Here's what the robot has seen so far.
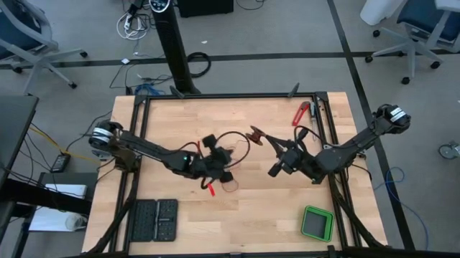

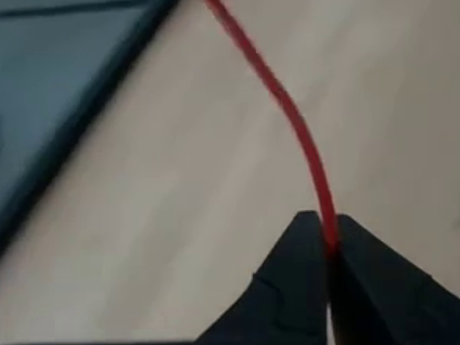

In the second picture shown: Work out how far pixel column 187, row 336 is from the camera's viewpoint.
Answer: 29.4 cm
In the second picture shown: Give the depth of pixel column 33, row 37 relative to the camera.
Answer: 275.1 cm
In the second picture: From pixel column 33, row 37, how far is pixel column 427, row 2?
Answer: 273.7 cm
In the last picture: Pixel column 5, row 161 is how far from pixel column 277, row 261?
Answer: 226.3 cm
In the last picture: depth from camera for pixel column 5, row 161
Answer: 215.4 cm
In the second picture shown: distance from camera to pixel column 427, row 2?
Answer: 34.4 cm
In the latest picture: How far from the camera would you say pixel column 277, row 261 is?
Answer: 8.1 cm
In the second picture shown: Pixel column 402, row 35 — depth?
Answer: 33.9 cm
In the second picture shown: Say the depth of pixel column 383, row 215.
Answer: 27.2 cm
